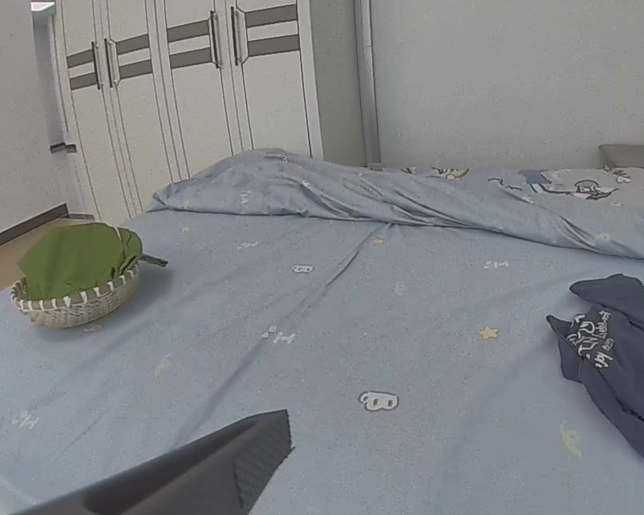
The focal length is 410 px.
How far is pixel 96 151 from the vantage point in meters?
2.292

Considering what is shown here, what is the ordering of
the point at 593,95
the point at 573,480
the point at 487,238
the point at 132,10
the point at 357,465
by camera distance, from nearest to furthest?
the point at 573,480
the point at 357,465
the point at 487,238
the point at 593,95
the point at 132,10

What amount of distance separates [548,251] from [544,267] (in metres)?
0.076

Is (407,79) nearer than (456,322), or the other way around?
(456,322)

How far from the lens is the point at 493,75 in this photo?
1728 millimetres

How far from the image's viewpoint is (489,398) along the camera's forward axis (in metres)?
0.490

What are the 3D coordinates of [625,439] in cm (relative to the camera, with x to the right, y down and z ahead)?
(31.6, 21.6, 36.1)

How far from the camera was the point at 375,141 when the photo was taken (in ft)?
6.906

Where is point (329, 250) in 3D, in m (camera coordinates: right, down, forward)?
(0.016, -0.015, 0.997)

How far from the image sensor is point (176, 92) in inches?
74.95

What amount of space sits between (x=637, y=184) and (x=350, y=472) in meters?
1.132

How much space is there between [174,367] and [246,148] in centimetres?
135.7

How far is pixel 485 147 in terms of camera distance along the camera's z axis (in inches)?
74.48

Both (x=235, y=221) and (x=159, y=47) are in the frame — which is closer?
(x=235, y=221)

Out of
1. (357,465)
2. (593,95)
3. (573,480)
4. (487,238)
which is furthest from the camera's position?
(593,95)

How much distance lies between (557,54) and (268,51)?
51.02 inches

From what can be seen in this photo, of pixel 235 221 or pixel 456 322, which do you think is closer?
pixel 456 322

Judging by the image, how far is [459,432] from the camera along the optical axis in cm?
45.7

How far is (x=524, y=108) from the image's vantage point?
67.92 inches

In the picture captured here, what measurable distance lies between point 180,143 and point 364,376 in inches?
69.13

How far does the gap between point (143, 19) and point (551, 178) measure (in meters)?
1.937

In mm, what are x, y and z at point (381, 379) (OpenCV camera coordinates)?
(76, 169, 573)

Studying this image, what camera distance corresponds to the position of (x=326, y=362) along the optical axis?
24.83 inches
